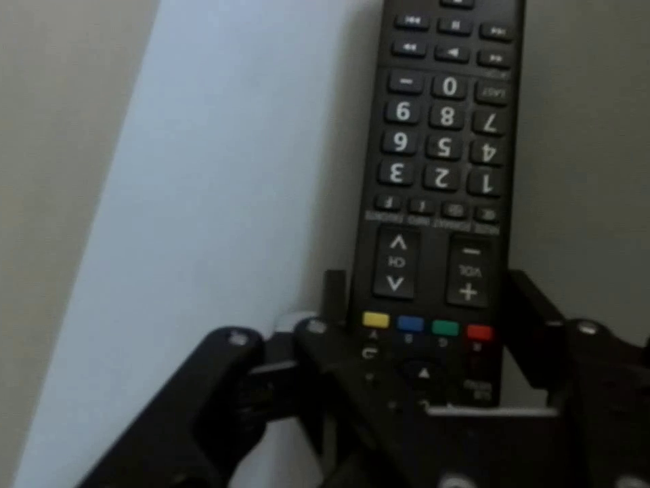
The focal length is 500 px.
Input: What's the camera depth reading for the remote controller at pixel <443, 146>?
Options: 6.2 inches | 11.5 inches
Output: 6.2 inches
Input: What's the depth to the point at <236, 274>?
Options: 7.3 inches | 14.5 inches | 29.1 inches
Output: 7.3 inches
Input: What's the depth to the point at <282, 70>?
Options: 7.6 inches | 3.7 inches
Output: 7.6 inches
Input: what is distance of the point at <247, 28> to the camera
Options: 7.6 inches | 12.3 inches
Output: 7.6 inches
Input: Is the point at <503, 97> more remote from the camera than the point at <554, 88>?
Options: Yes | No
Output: No
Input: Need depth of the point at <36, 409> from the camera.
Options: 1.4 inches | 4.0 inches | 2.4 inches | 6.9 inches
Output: 6.9 inches
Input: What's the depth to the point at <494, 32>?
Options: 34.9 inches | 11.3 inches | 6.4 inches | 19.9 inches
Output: 6.4 inches
